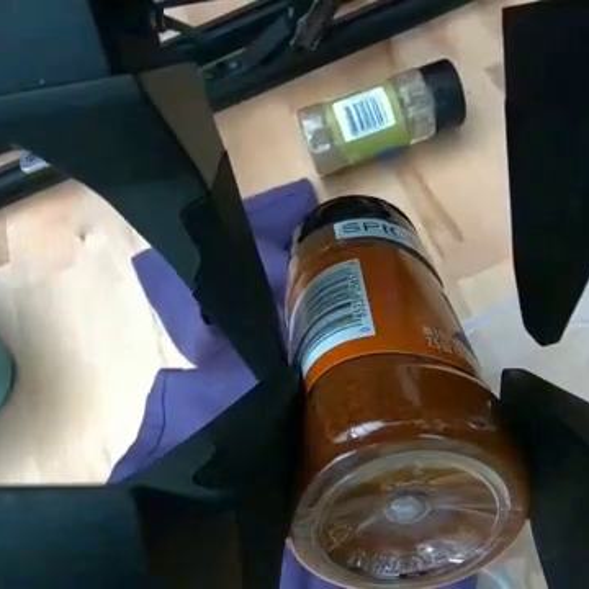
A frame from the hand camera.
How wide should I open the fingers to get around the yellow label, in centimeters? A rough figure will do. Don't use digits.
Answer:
four centimetres
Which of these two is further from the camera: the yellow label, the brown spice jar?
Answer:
the yellow label
